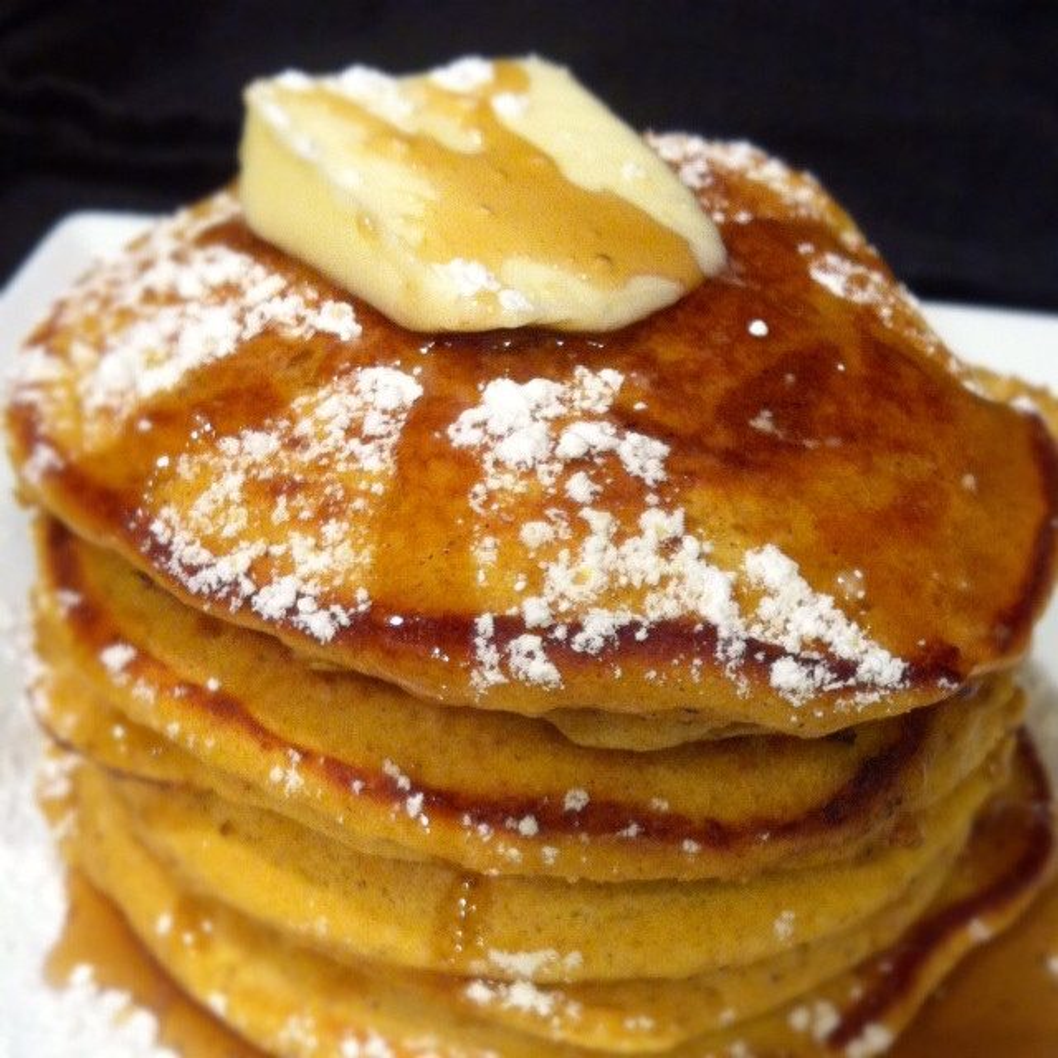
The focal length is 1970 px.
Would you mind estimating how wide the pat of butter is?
3.0 centimetres
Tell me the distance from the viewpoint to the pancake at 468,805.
19.7 centimetres
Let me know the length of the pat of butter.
5.3 centimetres
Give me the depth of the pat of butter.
20.9 centimetres
